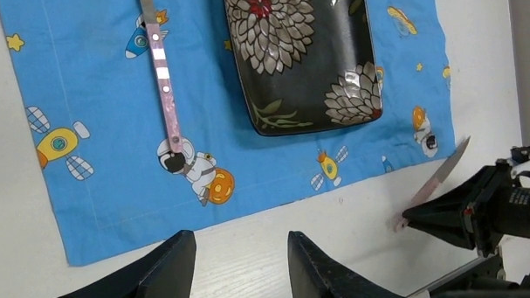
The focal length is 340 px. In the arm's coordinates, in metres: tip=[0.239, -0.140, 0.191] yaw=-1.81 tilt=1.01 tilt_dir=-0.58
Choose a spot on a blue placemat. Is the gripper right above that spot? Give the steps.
Blue placemat: at (74, 37)
Going straight down, the gripper lands at: (152, 224)
Offset right in the picture ~ -0.067 m
Offset up in the picture ~ 0.156 m
Picture right, in the arm's axes = (cos(yaw), sin(yaw)) = (cos(-1.81), sin(-1.81)) = (-0.237, -0.972)
Picture up, in the arm's axes = (-sin(yaw), cos(yaw)) = (0.972, -0.237)
Move = offset right * picture right + offset up * picture up = -0.067 * (-0.237, -0.972) + 0.156 * (0.972, -0.237) = (0.168, 0.028) m
Goal = tip + move = (0.239, -0.140) + (0.168, 0.028) = (0.407, -0.112) m
Length of the move = sqrt(0.168**2 + 0.028**2) = 0.170 m
Lined up (within 0.02 m)? 0.170 >= 0.02, so no
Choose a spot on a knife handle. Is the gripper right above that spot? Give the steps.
Knife handle: at (152, 28)
Going straight down, the gripper lands at: (152, 224)
Offset right in the picture ~ -0.004 m
Offset up in the picture ~ 0.177 m
Picture right, in the arm's axes = (cos(yaw), sin(yaw)) = (cos(-1.81), sin(-1.81)) = (-0.237, -0.972)
Picture up, in the arm's axes = (-sin(yaw), cos(yaw)) = (0.972, -0.237)
Move = offset right * picture right + offset up * picture up = -0.004 * (-0.237, -0.972) + 0.177 * (0.972, -0.237) = (0.173, -0.038) m
Goal = tip + move = (0.239, -0.140) + (0.173, -0.038) = (0.412, -0.178) m
Length of the move = sqrt(0.173**2 + (-0.038)**2) = 0.177 m
Lined up (within 0.02 m)? 0.177 >= 0.02, so no
